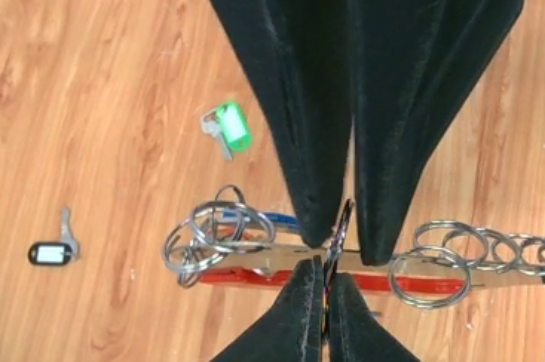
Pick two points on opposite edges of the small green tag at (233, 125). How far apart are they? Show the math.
Real size ≈ 4.6 cm
Opposite edges: (224, 103), (243, 148)
Size in the image = √((243 − 224)² + (148 − 103)²) = 49 px
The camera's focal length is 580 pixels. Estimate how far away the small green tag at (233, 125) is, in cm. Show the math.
Distance = focal length × real size ÷ size in the image = 580 × 4.6 ÷ 49 = 54.4 cm
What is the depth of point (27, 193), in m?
0.565
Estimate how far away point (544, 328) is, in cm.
43.0
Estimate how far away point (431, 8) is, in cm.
9.6
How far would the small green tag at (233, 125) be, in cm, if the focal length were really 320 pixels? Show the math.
Distance = focal length × real size ÷ size in the image = 320 × 4.6 ÷ 49 = 30.0 cm
